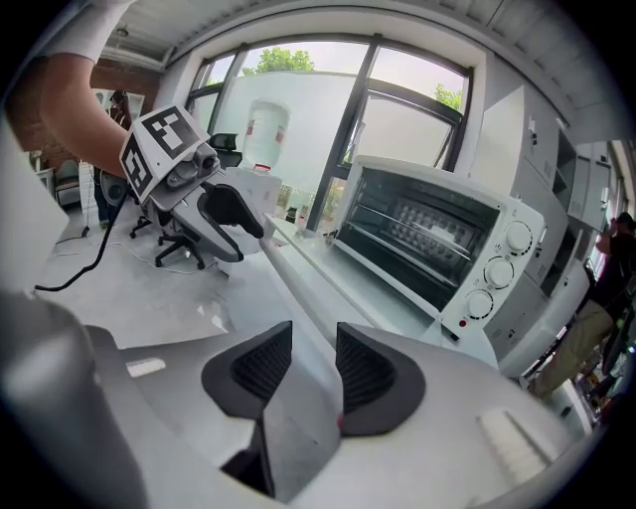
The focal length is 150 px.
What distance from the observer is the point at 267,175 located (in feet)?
2.816

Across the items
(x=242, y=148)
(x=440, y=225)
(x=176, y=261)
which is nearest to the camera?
(x=440, y=225)

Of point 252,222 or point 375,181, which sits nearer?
point 252,222

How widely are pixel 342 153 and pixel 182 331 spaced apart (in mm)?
1621

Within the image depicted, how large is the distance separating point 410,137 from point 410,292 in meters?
1.420

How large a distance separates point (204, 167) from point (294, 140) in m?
1.404

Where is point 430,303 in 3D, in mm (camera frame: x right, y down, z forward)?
(230, 106, 245)

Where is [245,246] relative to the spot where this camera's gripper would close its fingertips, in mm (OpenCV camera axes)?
(-446, -78, 849)

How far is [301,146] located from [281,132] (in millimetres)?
472

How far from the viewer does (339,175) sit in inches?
45.11

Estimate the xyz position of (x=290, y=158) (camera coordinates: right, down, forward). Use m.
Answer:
(-0.219, -0.856, 1.284)

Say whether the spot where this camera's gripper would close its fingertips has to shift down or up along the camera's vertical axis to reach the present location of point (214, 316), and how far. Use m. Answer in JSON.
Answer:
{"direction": "down", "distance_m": 0.359}

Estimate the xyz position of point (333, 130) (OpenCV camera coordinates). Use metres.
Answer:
(0.165, -1.017, 1.089)

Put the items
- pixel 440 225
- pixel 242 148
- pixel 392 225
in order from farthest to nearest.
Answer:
pixel 242 148 → pixel 392 225 → pixel 440 225

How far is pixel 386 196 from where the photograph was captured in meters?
0.459

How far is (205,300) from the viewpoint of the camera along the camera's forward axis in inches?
33.59

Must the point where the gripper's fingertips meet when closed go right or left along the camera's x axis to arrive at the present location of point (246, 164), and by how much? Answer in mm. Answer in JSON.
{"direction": "left", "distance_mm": 418}

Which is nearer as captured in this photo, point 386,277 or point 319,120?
point 386,277

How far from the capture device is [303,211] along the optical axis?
143.6 centimetres

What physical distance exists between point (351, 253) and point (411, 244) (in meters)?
0.260

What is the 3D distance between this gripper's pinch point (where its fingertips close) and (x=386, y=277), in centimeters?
23.7

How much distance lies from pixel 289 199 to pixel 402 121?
1262mm

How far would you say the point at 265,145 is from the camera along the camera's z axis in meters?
0.789

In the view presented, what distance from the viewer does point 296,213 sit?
4.356 feet

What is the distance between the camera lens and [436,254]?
393mm

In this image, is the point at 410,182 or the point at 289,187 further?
the point at 289,187

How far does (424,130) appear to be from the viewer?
904 millimetres
